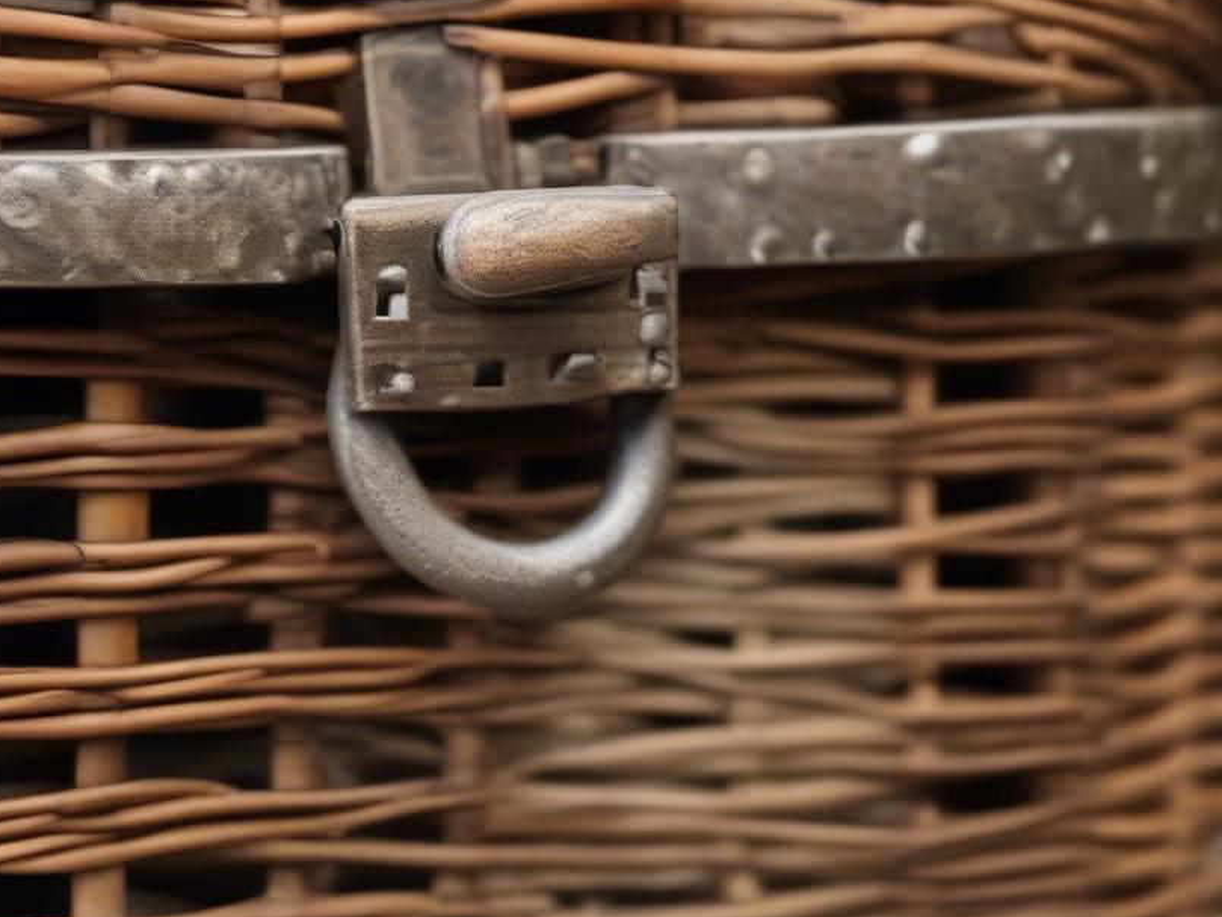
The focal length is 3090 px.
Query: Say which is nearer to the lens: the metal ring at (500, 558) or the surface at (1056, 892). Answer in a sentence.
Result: The metal ring at (500, 558) is nearer.
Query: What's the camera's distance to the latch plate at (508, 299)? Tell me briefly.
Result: About 52.0 cm.
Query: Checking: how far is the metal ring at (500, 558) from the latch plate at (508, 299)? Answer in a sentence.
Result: I'd say 4.4 cm.
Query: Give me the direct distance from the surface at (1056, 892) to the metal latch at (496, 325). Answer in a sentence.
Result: It comes to 17.3 cm.
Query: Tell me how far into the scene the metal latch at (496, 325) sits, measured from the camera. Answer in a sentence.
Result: I'd say 52.5 cm.
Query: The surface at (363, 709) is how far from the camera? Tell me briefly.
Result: Estimated at 55.4 cm.
